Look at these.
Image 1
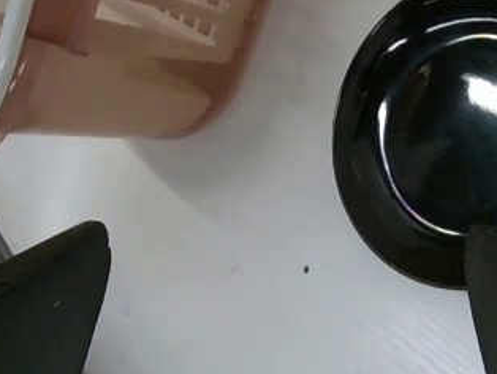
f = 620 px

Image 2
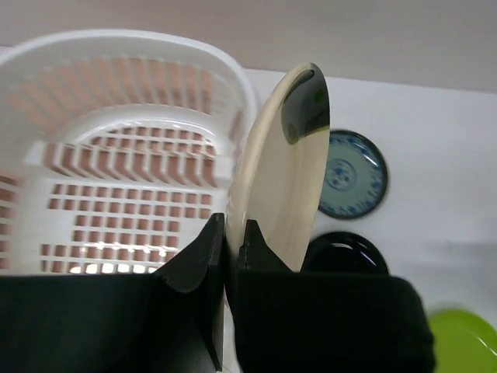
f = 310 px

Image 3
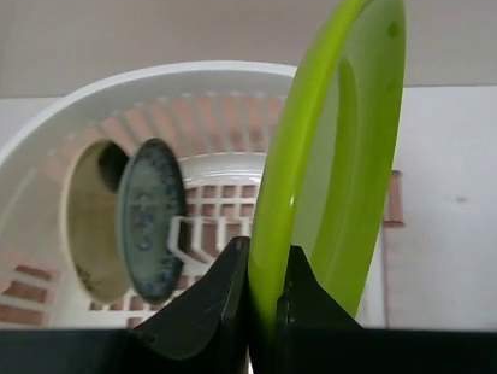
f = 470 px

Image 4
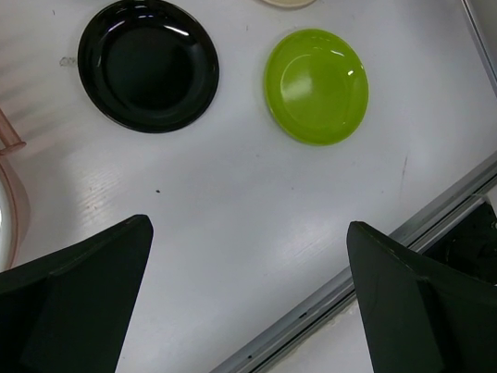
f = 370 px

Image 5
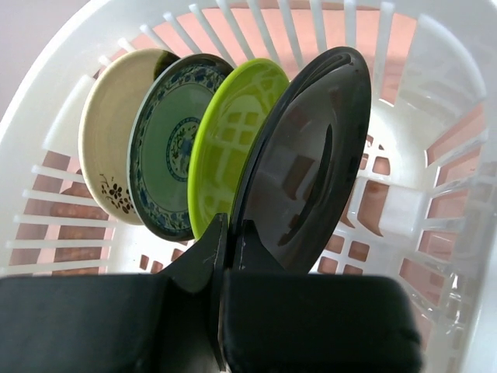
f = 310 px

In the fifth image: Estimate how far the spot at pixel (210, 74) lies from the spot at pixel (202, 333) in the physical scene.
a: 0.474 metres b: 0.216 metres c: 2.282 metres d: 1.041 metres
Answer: b
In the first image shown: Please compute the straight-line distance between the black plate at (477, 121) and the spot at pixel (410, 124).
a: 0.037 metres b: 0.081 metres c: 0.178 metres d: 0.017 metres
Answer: a
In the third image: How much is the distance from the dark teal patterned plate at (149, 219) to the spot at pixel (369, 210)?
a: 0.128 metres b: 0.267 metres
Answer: b
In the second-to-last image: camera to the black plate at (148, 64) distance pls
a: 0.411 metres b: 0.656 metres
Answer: a
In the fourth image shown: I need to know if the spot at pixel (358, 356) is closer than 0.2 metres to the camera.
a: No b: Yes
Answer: a
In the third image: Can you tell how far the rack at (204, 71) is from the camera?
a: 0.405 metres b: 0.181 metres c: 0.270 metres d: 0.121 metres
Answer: a
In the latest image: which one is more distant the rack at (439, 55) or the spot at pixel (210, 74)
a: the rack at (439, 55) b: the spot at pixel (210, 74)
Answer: b
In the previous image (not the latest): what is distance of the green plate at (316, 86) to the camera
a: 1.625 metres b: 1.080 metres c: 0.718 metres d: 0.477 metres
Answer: d
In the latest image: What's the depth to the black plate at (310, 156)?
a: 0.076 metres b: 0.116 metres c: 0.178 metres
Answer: c
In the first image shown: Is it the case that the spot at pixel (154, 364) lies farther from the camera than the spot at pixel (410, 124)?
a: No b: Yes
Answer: b
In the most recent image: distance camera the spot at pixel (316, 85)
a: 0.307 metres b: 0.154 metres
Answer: b
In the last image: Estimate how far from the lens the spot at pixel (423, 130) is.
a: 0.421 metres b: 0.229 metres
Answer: b
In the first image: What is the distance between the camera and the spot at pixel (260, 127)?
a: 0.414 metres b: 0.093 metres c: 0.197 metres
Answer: a
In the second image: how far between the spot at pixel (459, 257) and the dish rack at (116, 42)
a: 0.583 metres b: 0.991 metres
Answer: a
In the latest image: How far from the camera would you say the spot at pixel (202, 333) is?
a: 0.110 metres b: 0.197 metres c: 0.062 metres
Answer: c
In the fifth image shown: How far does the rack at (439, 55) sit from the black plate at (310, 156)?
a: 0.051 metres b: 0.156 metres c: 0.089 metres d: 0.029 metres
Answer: c
